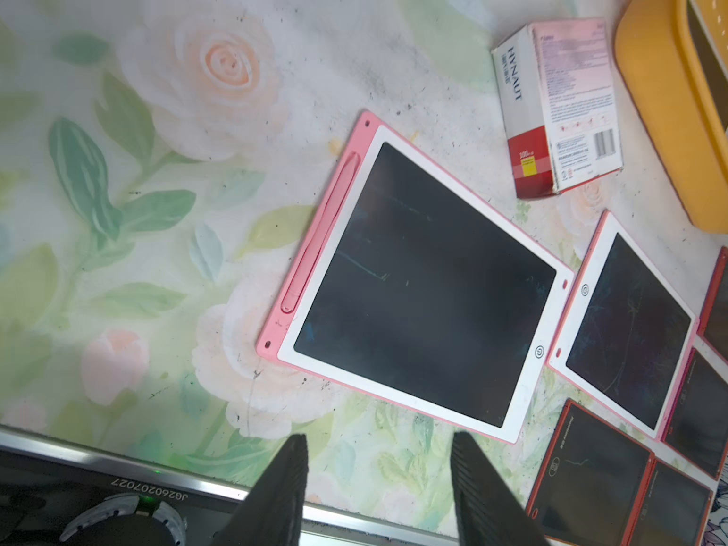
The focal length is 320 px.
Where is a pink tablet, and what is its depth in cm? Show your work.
Location: (423, 284)
Endpoints: (382, 399), (474, 193)
Size in pixels = √((474 − 382)² + (399 − 193)²) = 226 px
Real size ≈ 19.1 cm
Distance from the camera = focal length × real size ÷ size in pixels = 320 × 19.1 ÷ 226 = 27.0 cm
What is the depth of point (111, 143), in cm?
18.7
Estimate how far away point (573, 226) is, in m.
0.357
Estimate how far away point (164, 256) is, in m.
0.202
